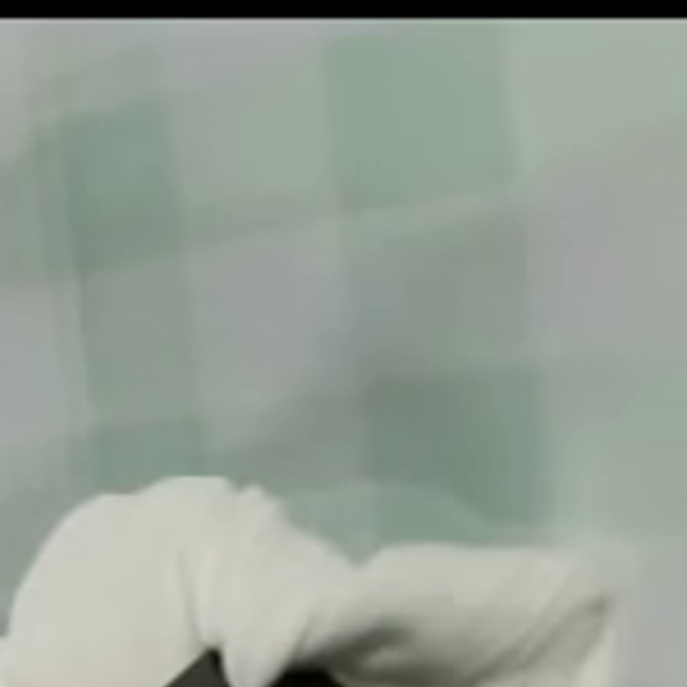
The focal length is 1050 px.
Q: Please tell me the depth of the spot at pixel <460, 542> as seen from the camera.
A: 23.0 cm
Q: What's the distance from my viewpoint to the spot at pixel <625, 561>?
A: 22.0 cm
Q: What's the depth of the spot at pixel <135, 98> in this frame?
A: 26.0 cm
